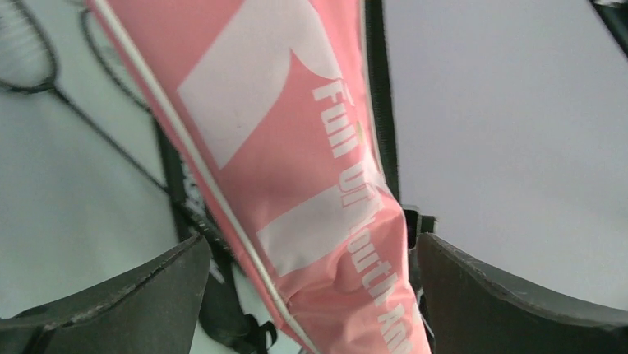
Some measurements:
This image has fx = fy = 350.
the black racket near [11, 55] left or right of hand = left
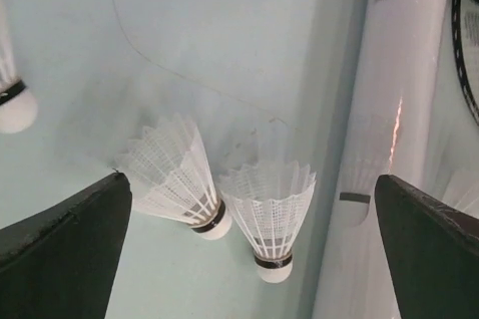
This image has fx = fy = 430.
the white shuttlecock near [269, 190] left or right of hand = right
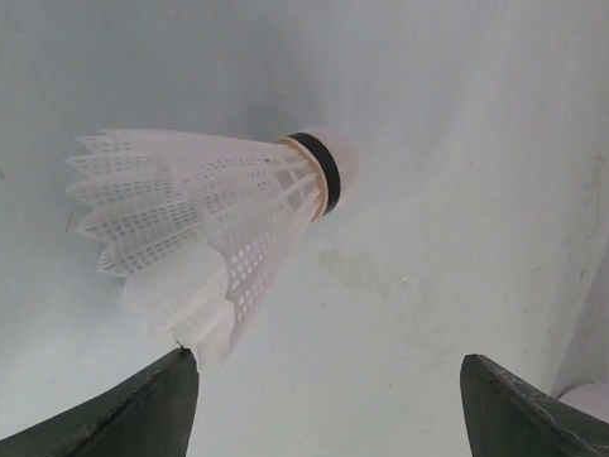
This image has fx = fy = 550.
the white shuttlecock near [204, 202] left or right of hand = left
